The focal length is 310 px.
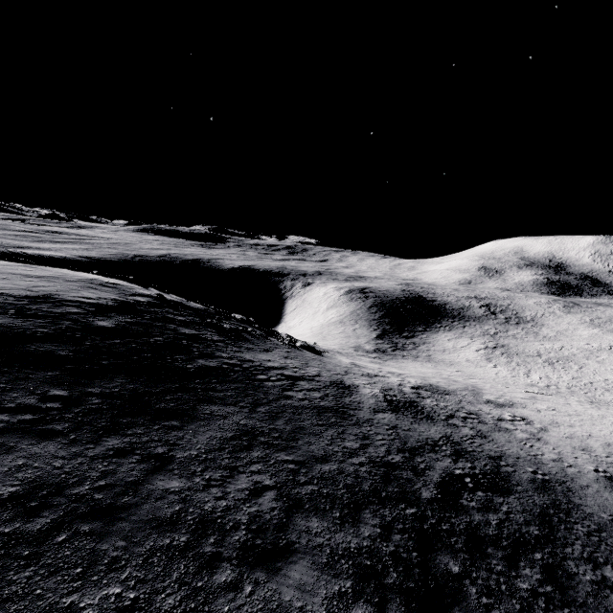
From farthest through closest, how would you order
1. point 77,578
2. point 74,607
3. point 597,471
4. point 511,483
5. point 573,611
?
point 597,471
point 511,483
point 573,611
point 77,578
point 74,607

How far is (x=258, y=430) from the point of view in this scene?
40.2 ft

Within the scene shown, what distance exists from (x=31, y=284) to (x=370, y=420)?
72.7 ft

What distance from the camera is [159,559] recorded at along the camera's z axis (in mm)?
6793

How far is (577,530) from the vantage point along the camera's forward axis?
11.8 metres

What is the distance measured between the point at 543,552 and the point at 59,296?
26016mm

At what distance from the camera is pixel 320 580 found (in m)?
7.42

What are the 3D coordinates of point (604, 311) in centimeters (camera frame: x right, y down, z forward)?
(7775, 137, 7988)

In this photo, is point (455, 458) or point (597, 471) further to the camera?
point (597, 471)

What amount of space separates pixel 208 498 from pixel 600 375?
57.0 meters

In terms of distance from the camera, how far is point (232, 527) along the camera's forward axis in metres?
8.03

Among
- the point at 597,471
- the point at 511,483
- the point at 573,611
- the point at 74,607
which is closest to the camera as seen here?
the point at 74,607

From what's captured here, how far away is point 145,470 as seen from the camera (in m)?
8.84

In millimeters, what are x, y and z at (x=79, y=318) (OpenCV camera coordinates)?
(-12269, 646, 16531)

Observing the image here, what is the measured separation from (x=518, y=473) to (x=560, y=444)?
21.2 feet

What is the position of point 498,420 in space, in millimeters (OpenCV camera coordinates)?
(12913, 7632, 20609)

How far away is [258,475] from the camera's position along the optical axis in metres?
9.99

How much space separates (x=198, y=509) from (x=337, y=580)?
395 centimetres

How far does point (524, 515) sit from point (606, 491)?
21.4ft

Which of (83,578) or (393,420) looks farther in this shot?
(393,420)

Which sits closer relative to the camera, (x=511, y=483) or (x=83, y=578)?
(x=83, y=578)

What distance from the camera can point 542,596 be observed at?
8.77 meters

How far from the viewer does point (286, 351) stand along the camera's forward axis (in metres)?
24.1
